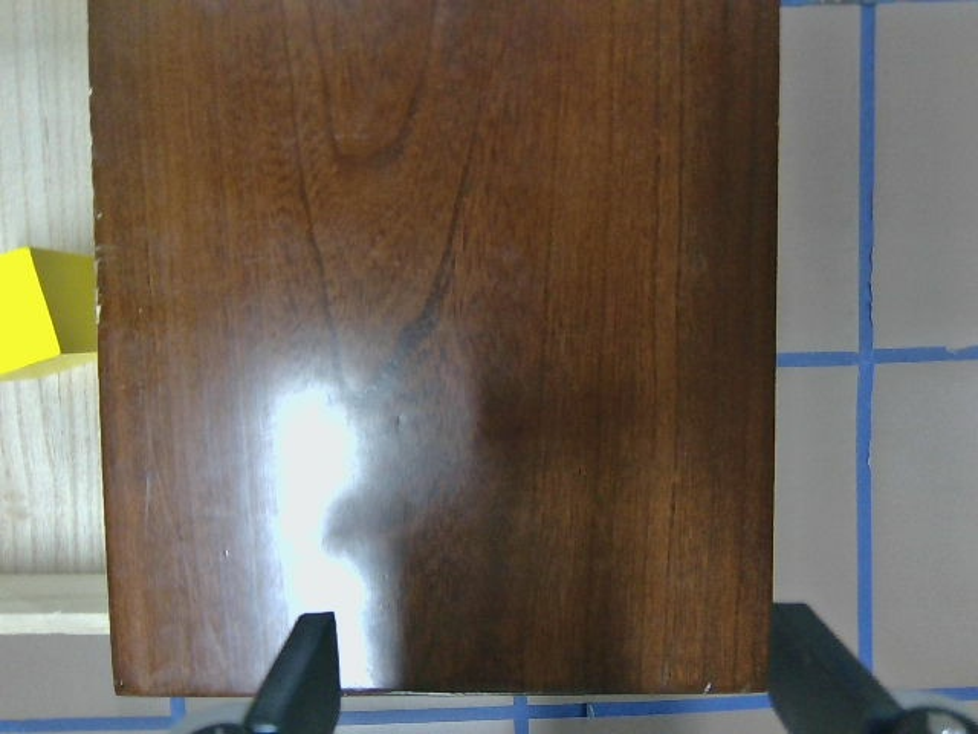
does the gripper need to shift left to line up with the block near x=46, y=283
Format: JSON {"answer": true}
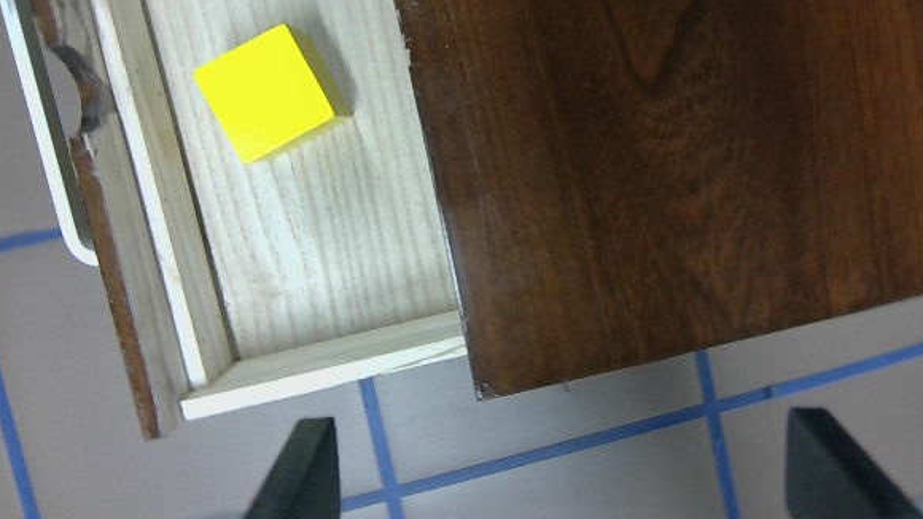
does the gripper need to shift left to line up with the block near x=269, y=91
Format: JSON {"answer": true}
